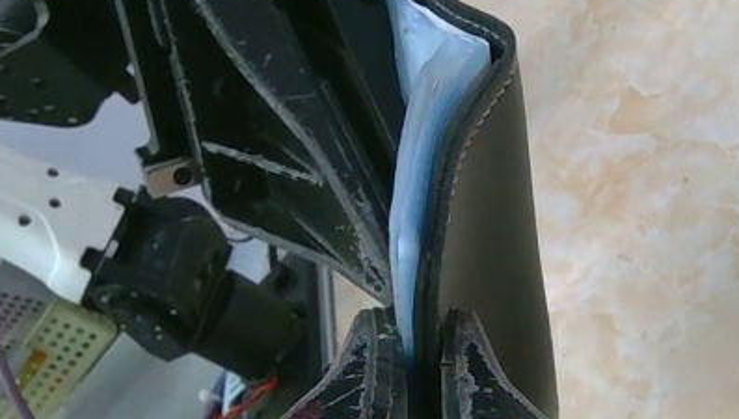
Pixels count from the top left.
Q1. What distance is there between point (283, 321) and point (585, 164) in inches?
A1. around 9.6 in

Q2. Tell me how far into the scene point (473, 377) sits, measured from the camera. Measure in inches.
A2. around 4.2 in

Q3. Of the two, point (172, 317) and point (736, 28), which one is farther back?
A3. point (172, 317)

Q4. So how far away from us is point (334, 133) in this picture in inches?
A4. around 7.7 in

